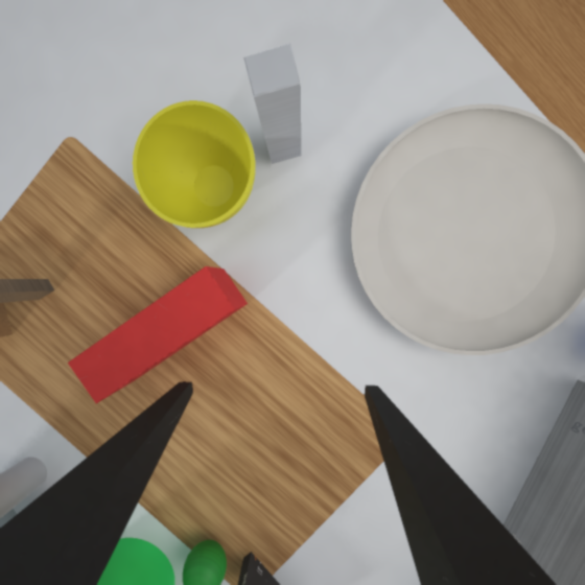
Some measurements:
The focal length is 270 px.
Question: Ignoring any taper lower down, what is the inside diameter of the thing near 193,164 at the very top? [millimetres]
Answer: 88 millimetres

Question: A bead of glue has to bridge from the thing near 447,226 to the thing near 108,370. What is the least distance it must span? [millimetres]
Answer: 105 millimetres

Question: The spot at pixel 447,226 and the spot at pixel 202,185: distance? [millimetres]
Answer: 230 millimetres

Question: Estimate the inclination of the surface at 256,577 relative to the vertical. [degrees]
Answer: 0°

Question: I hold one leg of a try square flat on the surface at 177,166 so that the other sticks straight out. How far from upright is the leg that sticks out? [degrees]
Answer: 53°

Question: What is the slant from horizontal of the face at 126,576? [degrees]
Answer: 85°

